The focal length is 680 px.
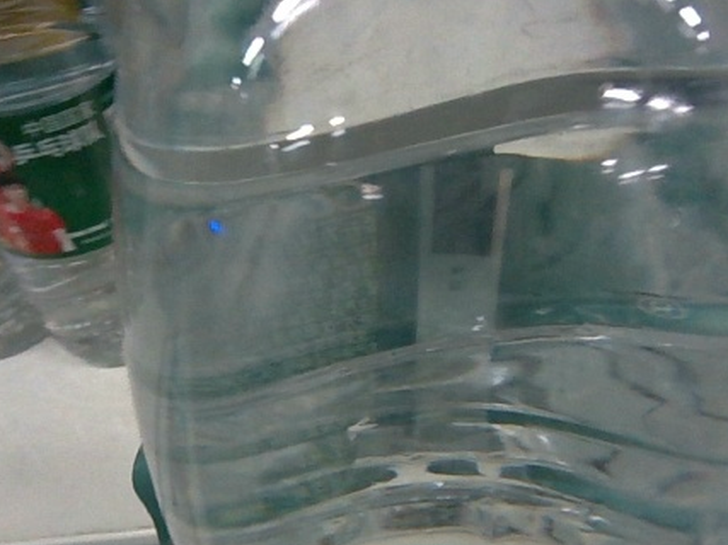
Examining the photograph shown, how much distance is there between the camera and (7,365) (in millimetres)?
300

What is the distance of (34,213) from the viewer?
23.6 cm

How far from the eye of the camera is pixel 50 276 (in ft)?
0.840

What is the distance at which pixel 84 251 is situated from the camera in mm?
249

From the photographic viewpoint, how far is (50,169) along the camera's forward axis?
22.8 cm

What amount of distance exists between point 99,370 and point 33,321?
0.131 ft

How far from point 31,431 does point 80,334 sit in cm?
4.3

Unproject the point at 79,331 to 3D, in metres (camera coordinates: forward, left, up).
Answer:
(0.279, 0.116, -0.024)

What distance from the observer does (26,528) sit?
0.233 metres

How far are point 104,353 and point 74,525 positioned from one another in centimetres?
7.7

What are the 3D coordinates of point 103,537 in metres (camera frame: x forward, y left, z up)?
(0.229, 0.090, -0.091)

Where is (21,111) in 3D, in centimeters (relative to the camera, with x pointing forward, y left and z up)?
(21.7, 10.7, 5.0)

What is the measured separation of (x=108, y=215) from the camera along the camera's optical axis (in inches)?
9.72

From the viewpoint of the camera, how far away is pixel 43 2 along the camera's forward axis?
0.211 meters

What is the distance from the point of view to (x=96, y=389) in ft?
0.929
